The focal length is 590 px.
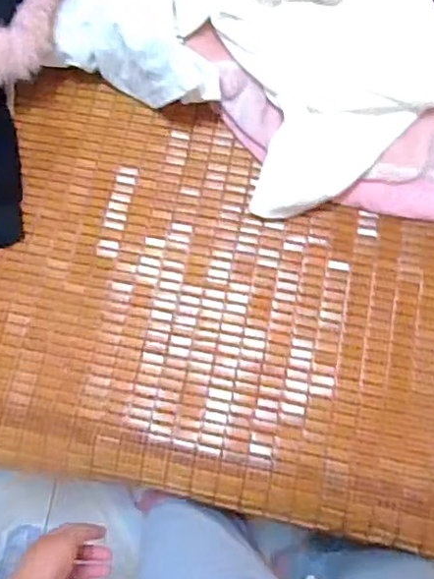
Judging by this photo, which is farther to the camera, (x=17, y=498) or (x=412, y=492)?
(x=17, y=498)

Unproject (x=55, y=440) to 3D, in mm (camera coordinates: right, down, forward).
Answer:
(-206, 185, 810)

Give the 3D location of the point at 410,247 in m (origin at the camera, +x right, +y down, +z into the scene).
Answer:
(0.273, -0.064, 0.834)

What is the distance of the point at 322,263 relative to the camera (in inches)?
33.04

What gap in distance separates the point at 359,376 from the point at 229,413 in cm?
17.7

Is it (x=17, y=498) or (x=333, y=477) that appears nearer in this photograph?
(x=333, y=477)

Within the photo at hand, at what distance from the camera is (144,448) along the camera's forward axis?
2.638 ft

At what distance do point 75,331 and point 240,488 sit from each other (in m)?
0.293

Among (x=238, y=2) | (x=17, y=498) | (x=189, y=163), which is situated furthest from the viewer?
(x=17, y=498)

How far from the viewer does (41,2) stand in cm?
77.3

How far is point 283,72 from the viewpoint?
79.5 cm

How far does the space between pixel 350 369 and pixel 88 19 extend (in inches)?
23.32

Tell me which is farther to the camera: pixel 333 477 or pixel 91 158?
pixel 91 158

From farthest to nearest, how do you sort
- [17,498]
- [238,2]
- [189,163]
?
[17,498] → [189,163] → [238,2]

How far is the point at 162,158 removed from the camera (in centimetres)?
86.8

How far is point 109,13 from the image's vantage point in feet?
2.498

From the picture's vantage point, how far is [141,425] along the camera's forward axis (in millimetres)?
809

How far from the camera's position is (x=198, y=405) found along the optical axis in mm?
811

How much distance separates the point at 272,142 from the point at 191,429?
0.396m

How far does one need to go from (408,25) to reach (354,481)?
61.3 centimetres

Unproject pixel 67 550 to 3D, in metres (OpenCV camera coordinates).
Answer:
(-0.143, 0.243, 0.624)

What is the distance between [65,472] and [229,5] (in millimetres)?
647

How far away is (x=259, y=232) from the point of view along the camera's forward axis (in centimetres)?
84.9
